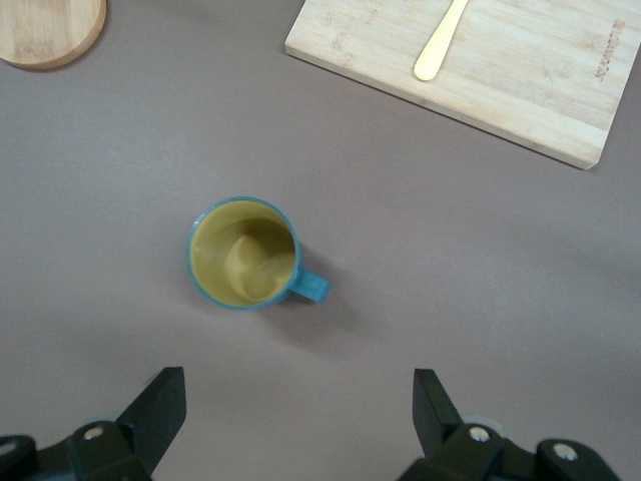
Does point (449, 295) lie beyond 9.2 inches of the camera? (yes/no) Yes
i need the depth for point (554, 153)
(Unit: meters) 0.378 meters
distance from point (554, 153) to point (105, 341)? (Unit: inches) 18.5 inches
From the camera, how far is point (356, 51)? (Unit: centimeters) 39.1 centimeters
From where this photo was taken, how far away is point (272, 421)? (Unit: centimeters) 35.1 centimeters
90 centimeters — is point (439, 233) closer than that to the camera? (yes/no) Yes
